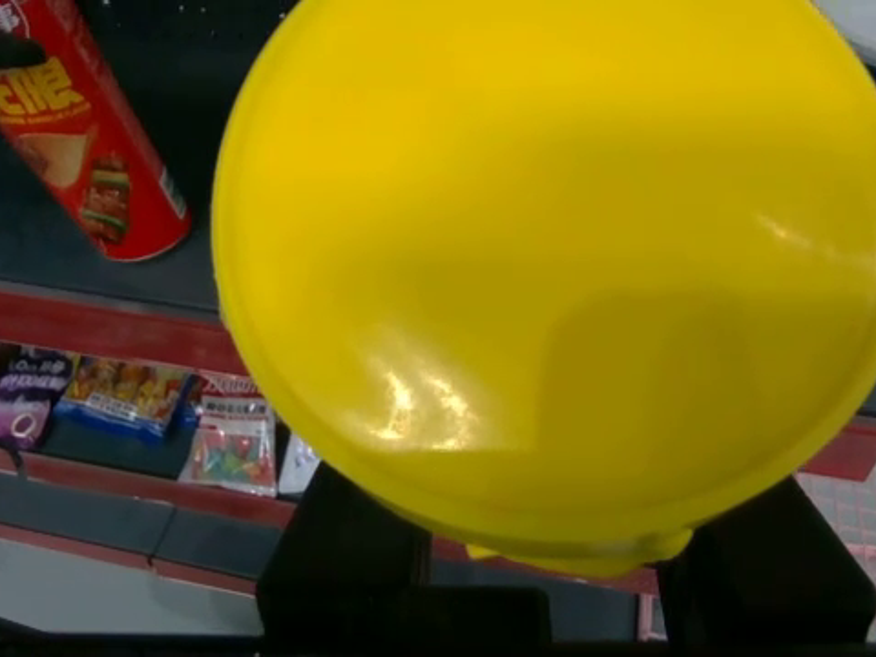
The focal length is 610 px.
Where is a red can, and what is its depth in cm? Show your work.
Location: (59, 112)
Endpoints: (12, 143), (112, 79)
Size in pixels = √((112 − 12)² + (143 − 79)²) = 119 px
Real size ≈ 6.4 cm
Depth = focal length × real size ÷ size in pixels = 610 × 6.4 ÷ 119 = 32.8 cm
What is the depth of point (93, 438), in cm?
79.9
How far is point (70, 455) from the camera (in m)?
0.791
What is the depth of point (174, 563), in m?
1.112
